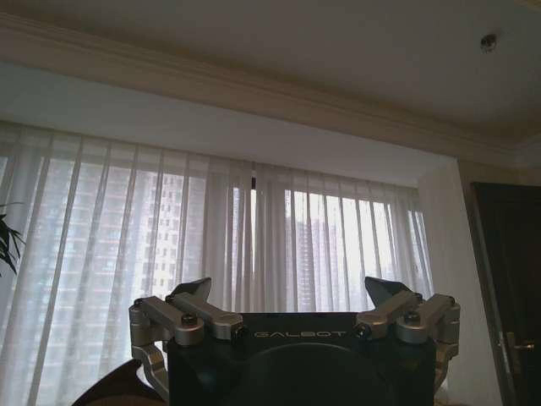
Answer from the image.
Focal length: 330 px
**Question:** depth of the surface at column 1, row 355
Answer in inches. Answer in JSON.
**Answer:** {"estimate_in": 76}

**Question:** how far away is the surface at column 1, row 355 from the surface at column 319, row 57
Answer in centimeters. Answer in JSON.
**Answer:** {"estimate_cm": 252}

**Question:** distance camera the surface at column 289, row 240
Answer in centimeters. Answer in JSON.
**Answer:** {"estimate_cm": 288}

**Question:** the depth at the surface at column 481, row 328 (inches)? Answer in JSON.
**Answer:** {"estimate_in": 88}

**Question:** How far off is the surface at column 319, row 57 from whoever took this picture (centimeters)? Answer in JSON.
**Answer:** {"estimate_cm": 186}

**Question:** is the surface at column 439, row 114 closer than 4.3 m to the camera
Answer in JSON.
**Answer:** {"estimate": true}

